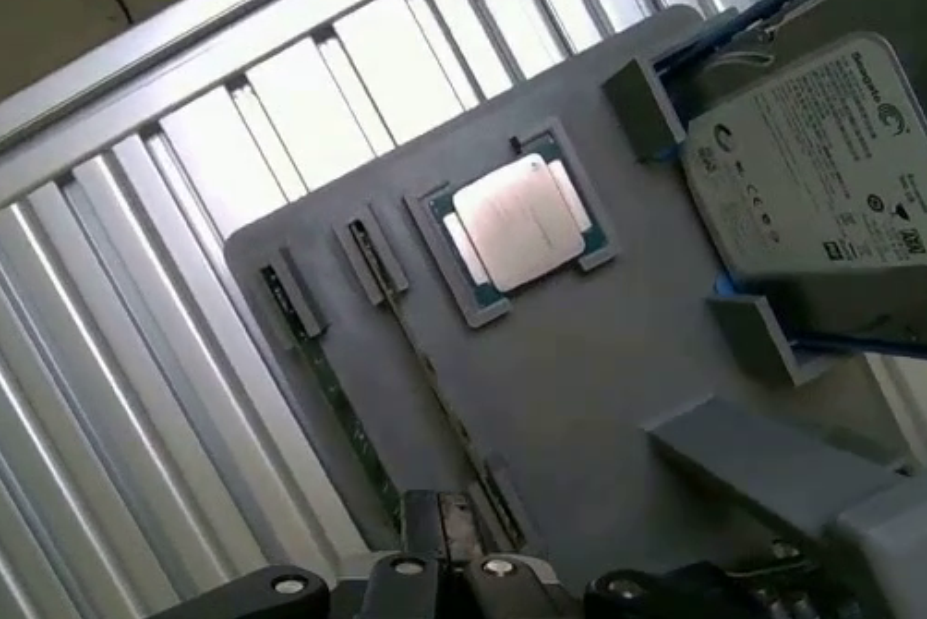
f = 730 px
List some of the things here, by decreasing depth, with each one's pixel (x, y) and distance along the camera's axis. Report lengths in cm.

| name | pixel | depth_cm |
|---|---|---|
| gray plastic tray | [564, 387] | 28.6 |
| silver computer processor | [525, 218] | 27.0 |

